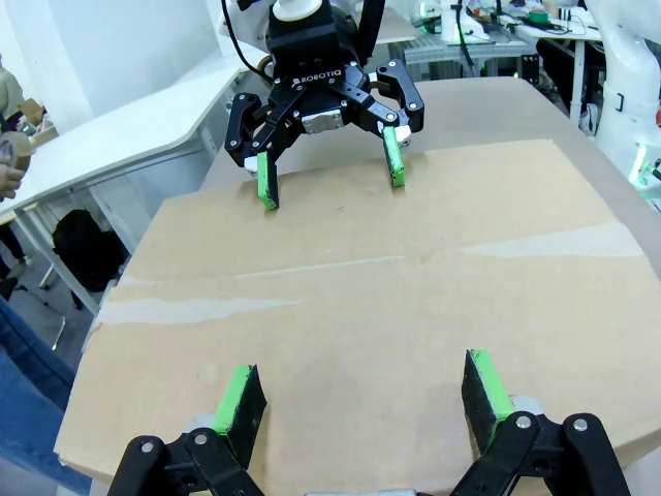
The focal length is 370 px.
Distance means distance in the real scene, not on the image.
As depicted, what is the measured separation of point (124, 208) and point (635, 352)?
1.977 meters

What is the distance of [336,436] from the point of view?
139 millimetres

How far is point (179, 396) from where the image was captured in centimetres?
16.2

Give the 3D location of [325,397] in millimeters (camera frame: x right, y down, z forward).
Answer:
(-2, 62, 153)

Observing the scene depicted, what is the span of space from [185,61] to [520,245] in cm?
229.9

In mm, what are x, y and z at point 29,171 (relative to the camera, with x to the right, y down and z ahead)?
(-1079, -296, 1013)

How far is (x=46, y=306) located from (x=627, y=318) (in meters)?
2.393

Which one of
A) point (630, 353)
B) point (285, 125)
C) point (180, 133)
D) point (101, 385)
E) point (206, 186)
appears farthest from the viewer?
point (180, 133)

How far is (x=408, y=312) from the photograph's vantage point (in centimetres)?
17.8

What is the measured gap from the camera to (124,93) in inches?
56.58

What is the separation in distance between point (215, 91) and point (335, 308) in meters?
0.971

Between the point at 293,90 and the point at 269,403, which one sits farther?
the point at 293,90

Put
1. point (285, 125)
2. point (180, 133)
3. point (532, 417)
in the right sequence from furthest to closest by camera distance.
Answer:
point (180, 133) → point (285, 125) → point (532, 417)

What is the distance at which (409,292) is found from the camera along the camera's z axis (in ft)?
0.613

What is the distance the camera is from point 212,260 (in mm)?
239

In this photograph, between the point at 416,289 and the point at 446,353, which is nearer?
the point at 446,353

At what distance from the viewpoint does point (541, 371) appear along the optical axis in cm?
13.8

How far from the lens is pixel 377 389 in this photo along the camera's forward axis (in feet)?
0.498

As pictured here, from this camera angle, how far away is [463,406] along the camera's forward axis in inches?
5.27

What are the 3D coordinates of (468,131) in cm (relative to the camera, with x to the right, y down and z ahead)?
(19.8, -17.5, 49.5)

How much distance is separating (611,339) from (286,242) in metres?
0.194

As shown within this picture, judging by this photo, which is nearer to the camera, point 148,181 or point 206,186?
point 206,186

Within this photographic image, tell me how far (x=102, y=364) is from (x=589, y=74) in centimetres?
208.7
